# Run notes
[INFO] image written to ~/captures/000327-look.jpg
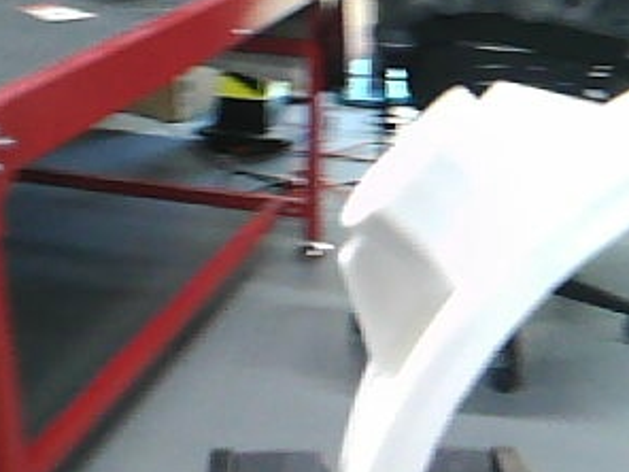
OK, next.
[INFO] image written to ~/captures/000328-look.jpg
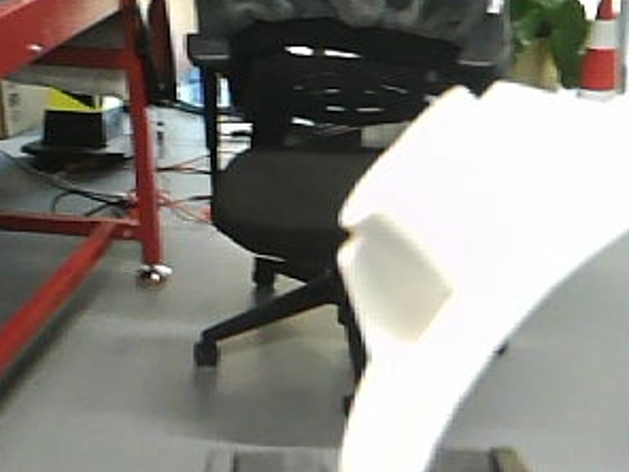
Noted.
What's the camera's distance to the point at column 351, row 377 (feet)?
roughly 7.0 ft
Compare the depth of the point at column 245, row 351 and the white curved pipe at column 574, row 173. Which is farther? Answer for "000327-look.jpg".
the point at column 245, row 351
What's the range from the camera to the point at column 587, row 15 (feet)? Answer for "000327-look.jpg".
roughly 7.0 ft
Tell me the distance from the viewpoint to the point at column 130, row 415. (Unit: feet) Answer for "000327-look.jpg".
roughly 6.6 ft
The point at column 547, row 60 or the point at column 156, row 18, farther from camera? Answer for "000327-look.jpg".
the point at column 547, row 60
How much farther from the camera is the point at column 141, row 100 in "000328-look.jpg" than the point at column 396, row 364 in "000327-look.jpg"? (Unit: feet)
7.5 ft
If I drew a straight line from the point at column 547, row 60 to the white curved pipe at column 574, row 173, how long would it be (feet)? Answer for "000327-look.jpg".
roughly 7.1 ft
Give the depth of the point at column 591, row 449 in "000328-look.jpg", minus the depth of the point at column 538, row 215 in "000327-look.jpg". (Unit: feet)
6.0 ft
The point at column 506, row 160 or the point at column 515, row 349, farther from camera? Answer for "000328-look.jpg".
the point at column 515, row 349
